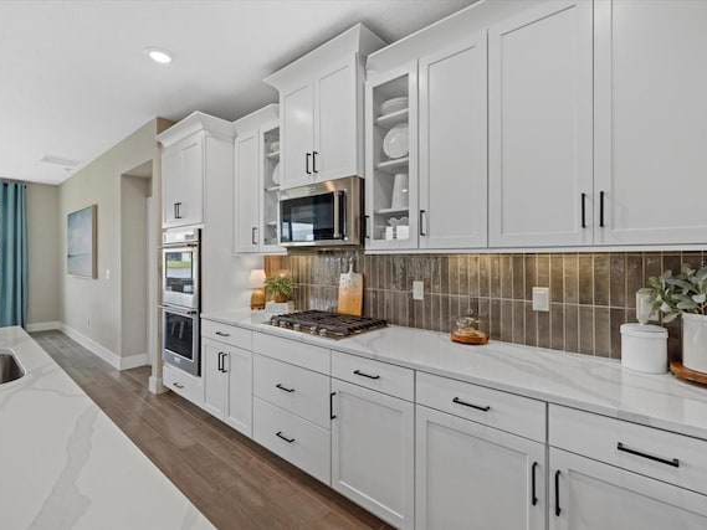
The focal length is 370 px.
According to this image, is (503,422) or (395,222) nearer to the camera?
(503,422)

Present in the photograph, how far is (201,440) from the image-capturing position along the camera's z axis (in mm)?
2668

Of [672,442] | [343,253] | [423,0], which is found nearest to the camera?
[672,442]

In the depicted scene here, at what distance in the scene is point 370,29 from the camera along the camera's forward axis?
2163 millimetres

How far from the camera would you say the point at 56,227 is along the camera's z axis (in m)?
6.49

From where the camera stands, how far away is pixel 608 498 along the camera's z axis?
3.84ft

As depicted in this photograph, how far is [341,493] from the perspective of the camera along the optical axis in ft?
6.33

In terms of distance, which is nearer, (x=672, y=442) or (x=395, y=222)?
(x=672, y=442)

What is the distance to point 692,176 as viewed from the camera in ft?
4.11

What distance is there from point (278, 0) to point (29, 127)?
3403mm

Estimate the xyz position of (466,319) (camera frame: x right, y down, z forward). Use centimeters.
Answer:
(60, 29, 196)

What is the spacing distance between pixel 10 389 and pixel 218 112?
2.86 m

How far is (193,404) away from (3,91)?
297 centimetres

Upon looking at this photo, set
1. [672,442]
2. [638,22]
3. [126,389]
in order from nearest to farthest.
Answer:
[672,442], [638,22], [126,389]

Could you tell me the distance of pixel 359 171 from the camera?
215 cm

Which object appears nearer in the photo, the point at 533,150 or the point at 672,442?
the point at 672,442

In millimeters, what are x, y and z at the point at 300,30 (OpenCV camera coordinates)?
(-313, -1371, 2148)

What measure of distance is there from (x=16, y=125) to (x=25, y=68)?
1.53m

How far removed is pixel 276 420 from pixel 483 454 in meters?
1.33

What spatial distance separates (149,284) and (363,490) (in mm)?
3645

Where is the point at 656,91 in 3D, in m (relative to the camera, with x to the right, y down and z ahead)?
(1.07, -0.62, 1.31)

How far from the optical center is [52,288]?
21.2ft

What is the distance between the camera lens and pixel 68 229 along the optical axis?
5.85m
